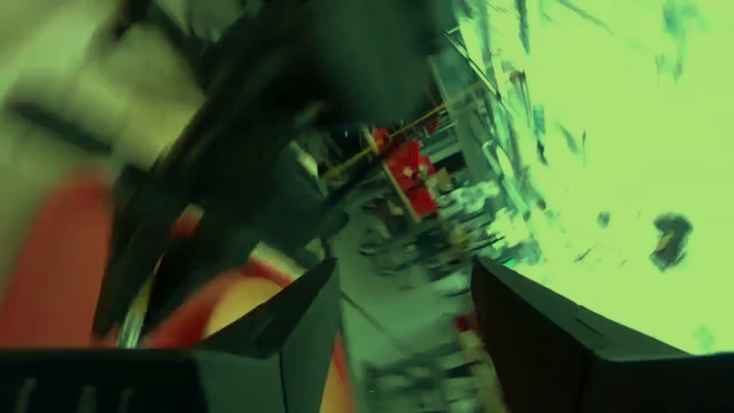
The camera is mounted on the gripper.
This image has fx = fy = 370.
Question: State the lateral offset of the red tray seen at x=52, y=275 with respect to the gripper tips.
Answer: left by 0.234 m

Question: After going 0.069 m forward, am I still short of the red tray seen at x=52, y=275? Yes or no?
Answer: yes

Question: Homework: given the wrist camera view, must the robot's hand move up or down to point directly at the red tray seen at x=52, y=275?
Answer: down

